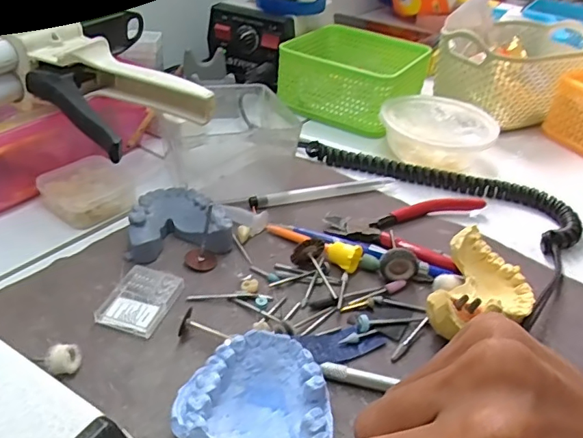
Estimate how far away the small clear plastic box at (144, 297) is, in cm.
29.8
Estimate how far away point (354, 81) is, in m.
0.53
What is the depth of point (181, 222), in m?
0.33
